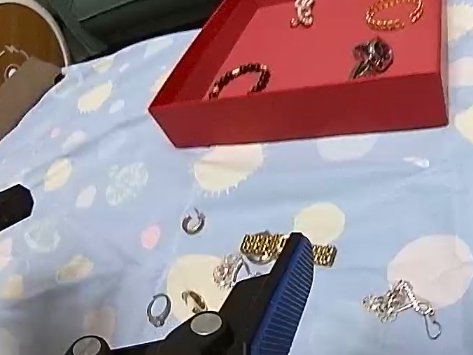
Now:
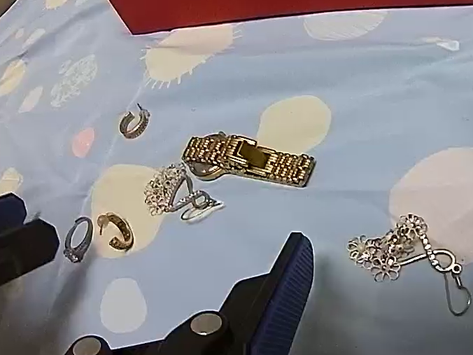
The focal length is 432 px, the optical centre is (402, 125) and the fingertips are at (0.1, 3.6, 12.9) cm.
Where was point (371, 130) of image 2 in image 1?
[372, 227]
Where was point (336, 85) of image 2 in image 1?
[346, 196]
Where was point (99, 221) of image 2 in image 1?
[181, 296]
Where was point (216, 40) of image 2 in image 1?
[250, 159]
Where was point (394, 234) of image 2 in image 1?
[391, 292]
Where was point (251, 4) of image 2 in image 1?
[274, 130]
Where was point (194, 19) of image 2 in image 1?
[229, 139]
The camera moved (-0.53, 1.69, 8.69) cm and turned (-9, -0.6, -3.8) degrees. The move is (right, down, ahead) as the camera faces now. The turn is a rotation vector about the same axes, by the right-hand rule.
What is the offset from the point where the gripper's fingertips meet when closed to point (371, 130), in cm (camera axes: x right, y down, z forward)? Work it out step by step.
In image 1: (372, 227)
Lens distortion: too large to triangulate
Depth by eye ≈ 17.1 cm
Right of the camera = (x - centre x) × depth / focal length = (371 - 402) × 17.1 / 432 = -1.2 cm
Down from the camera = (y - centre y) × depth / focal length = (130 - 125) × 17.1 / 432 = 0.2 cm
Offset = (right, down, depth) - fingertips = (-1.2, 0.2, 17.1) - (0.1, 3.6, 12.9) = (-1.3, -3.4, 4.2) cm
Is that point where the fingertips would close? no
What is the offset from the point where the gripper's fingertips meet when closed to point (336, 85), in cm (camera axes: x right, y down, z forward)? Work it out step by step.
In image 1: (346, 196)
Lens distortion: small
With the camera's turn undone = (346, 196) rotated by (9, 0.6, 3.8) degrees = (349, 124)
Disparity in y = 124 - 85 = 39 px
Pixels from centre = 124 - 125 = -1 px
Depth = (focal length × move down - pixels from centre × move ahead) / disparity = (432 × 1.69 - (-1) × 8.69) / 39 = (730.08 - (-8.69)) / 39 = 738.77 / 39 = 18.9 cm
Right of the camera = (x - centre x) × depth / focal length = (336 - 402) × 18.9 / 432 = -2.9 cm
Down from the camera = (y - centre y) × depth / focal length = (85 - 125) × 18.9 / 432 = -1.8 cm
Offset = (right, down, depth) - fingertips = (-2.9, -1.8, 18.9) - (0.1, 3.6, 12.9) = (-3.0, -5.4, 6.0) cm
Is that point where the fingertips would close? no
